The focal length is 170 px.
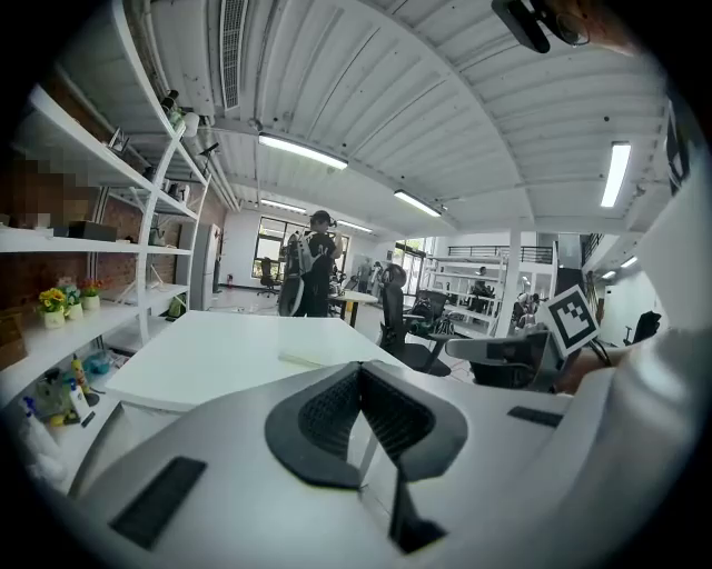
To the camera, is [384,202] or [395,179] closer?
[395,179]

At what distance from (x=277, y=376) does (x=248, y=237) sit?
5589mm

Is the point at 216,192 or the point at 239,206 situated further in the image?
the point at 239,206

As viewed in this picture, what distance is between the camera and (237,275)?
4.605m

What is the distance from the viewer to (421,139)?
1695mm

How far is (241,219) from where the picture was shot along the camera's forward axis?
4472 millimetres

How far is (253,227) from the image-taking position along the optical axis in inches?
183.58

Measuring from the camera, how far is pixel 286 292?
1697 mm

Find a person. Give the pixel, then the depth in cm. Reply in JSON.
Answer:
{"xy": [317, 261], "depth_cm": 168.0}

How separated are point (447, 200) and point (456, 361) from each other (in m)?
2.908

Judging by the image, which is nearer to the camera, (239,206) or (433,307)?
(433,307)

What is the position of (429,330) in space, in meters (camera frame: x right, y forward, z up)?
(0.961, 2.064, -0.642)

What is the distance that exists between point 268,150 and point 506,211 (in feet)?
15.618

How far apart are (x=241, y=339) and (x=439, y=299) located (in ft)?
7.948

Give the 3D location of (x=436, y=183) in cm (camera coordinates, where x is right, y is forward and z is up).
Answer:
(143.3, 260.7, 178.0)

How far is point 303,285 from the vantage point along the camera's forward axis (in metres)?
1.640

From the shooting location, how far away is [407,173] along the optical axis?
252.8cm

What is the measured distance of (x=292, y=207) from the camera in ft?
13.496
